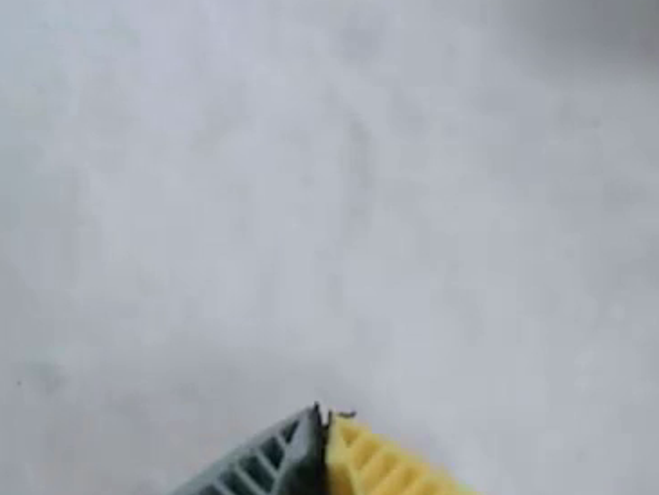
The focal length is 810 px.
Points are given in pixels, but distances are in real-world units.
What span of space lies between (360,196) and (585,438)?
0.067 meters

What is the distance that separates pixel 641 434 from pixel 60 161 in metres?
0.134

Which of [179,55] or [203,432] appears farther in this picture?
[179,55]

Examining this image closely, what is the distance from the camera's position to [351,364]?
161 millimetres

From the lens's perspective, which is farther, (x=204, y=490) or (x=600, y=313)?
(x=600, y=313)

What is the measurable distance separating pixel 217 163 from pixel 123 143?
0.022 m

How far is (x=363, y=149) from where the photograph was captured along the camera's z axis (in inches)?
6.94

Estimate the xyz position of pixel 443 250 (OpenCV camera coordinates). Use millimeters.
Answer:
(23, 1, 167)

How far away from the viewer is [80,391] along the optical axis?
166mm

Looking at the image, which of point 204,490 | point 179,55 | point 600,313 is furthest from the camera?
point 179,55

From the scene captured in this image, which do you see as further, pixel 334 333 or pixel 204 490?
pixel 334 333

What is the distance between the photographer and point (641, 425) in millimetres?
150

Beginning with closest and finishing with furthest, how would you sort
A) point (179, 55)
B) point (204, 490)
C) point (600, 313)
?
1. point (204, 490)
2. point (600, 313)
3. point (179, 55)

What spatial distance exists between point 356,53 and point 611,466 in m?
0.103

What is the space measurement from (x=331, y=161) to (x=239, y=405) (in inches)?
2.17

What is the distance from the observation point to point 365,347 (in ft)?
0.531

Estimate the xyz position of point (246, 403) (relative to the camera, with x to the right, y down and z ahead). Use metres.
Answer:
(-0.016, 0.031, 0.161)

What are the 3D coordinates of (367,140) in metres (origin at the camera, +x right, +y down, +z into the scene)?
(0.008, -0.023, 0.177)

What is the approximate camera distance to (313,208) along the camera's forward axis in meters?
0.173

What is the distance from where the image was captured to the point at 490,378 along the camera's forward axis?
0.514 feet

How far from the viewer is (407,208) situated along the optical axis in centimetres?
17.1

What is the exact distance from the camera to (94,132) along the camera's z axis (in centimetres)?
18.5

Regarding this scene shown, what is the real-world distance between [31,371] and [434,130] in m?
0.097
